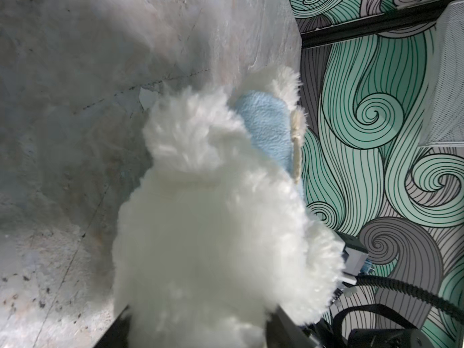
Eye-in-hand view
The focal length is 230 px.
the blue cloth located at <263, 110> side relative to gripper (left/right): right
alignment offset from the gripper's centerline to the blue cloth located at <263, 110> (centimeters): 4 right; 6 up
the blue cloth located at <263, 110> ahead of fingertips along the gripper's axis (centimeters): 10
